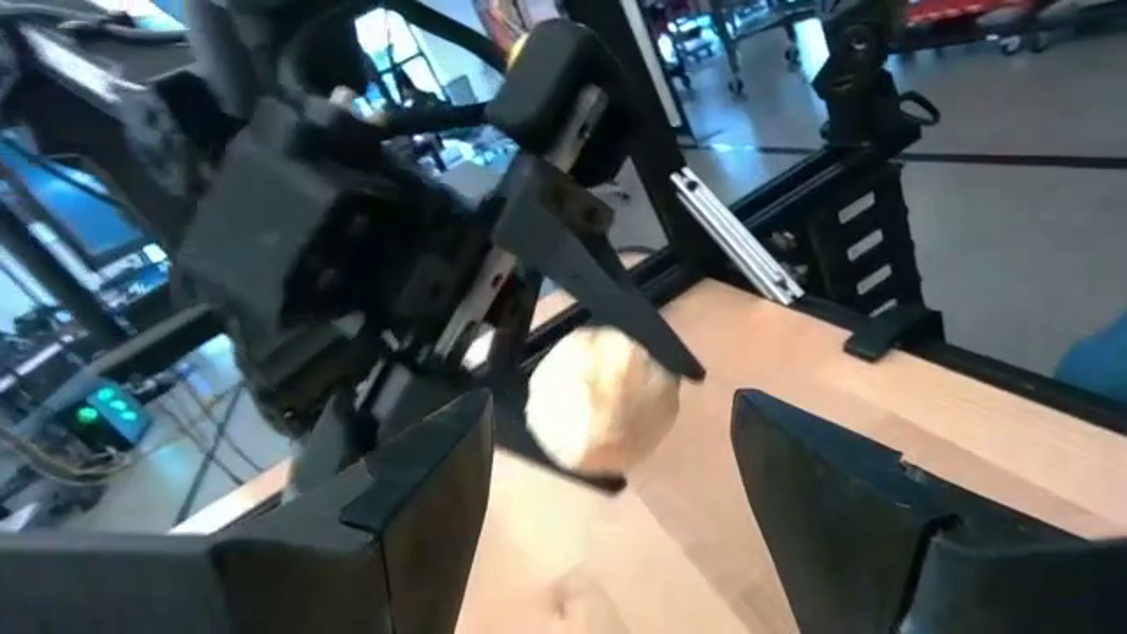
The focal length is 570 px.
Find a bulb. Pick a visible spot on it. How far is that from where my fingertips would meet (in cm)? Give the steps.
Where the fingertips would meet: at (621, 422), depth ~ 11.0 cm
Bulb: at (601, 404), depth ~ 15.8 cm
Ahead = object depth - fingertip depth = 15.8 - 11.0 = 4.8 cm
Right of the fingertips ~ -0.1 cm
Down from the fingertips ~ 0.3 cm
Total distance = sqrt(ahead**2 + right**2 + down**2) = sqrt(4.8**2 + (-0.1)**2 + 0.3**2) = 4.8 cm
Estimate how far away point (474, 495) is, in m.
0.088
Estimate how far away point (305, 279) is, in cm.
15.6
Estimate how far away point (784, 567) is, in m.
0.090
